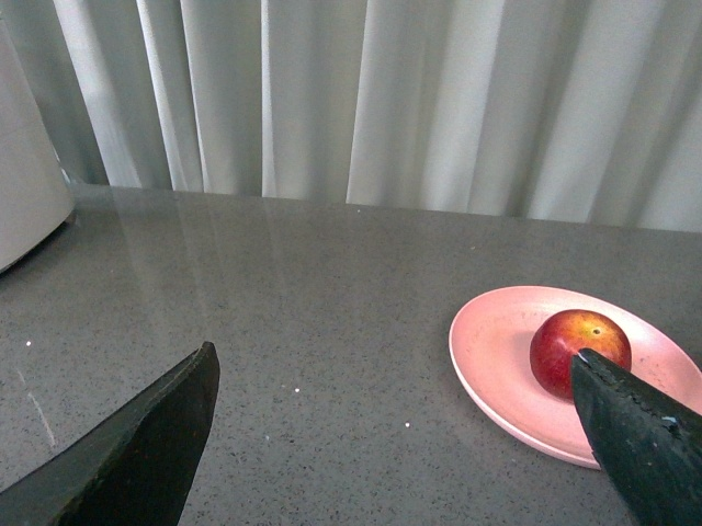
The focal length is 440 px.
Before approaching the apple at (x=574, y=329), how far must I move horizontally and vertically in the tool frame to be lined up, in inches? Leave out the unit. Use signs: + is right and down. [+7.2, +6.3]
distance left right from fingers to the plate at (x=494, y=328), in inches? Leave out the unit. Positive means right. +5.8
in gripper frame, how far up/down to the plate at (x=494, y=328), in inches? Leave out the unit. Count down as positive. +8.8
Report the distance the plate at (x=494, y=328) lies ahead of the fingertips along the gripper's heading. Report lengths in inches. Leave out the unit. 11.8
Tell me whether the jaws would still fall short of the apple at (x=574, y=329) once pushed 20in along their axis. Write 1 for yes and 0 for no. 0
